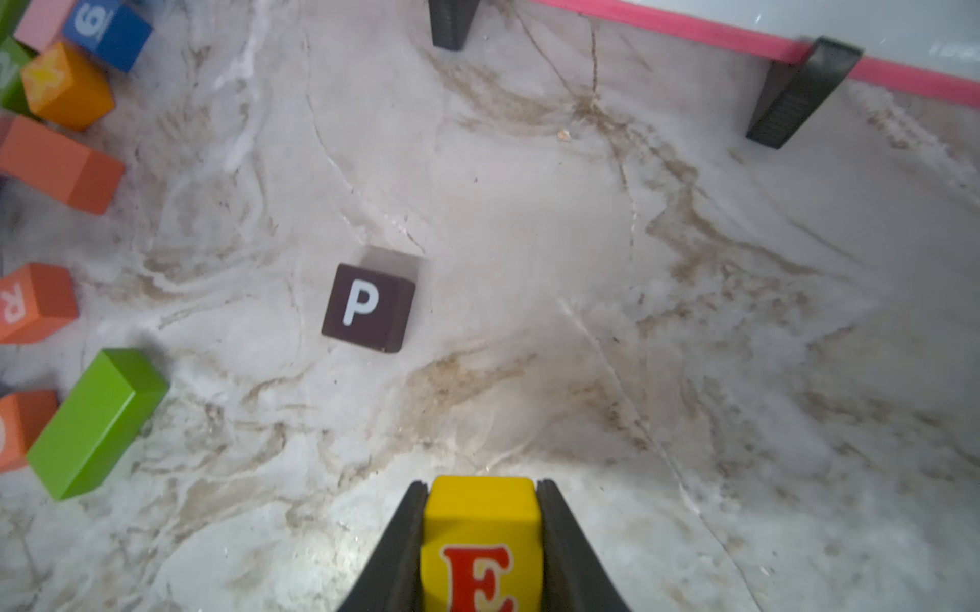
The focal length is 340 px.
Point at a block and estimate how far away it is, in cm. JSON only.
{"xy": [481, 557], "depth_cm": 7.5}
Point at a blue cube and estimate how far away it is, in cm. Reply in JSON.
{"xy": [103, 26], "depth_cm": 18.1}
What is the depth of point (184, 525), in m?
0.159
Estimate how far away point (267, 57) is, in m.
0.180
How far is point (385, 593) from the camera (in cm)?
6.1
